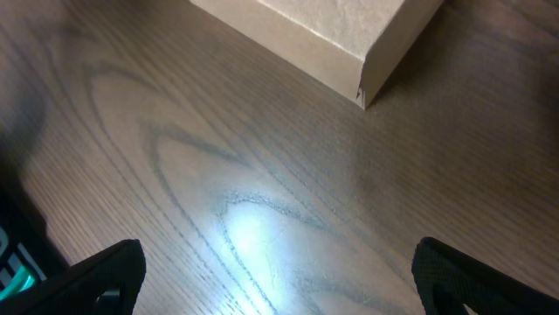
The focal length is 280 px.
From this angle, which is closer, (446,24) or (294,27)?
(294,27)

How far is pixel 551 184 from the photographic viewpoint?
17.7 centimetres

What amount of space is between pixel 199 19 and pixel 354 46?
199 millimetres

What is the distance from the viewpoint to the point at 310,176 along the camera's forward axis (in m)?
0.222

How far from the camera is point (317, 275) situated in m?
0.214

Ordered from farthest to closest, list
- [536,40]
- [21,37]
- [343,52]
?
[21,37]
[536,40]
[343,52]

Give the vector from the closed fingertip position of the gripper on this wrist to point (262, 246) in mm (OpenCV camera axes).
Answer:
(-11, 38, 134)

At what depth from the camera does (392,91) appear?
0.209m

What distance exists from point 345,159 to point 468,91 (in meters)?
0.096

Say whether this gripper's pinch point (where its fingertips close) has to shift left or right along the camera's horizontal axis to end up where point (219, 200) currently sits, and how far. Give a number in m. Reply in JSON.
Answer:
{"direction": "left", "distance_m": 0.049}

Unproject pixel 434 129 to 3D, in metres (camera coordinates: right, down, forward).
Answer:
(0.111, -0.019, 0.199)

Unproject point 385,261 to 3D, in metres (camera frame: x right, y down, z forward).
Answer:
(0.078, 0.075, 0.202)

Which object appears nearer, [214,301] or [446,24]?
[446,24]

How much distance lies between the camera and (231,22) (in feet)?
0.775

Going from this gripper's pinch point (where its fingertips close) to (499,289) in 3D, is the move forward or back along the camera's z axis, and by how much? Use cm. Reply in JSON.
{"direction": "back", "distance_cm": 3.4}

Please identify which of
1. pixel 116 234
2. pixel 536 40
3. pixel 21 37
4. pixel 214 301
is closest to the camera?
pixel 536 40

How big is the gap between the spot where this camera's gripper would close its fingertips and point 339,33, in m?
0.093

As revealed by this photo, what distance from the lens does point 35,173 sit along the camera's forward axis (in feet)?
1.021

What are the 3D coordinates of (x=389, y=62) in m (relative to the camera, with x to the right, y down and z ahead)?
(0.068, -0.057, 0.172)

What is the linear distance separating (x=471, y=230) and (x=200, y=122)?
0.737 feet

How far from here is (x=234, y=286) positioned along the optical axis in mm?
233

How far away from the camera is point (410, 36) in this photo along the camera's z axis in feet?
0.597

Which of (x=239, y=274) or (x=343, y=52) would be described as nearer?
(x=343, y=52)

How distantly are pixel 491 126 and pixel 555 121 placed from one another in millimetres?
34

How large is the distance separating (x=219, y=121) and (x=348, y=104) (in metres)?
0.110

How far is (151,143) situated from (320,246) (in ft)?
0.590

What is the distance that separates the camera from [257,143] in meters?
0.237
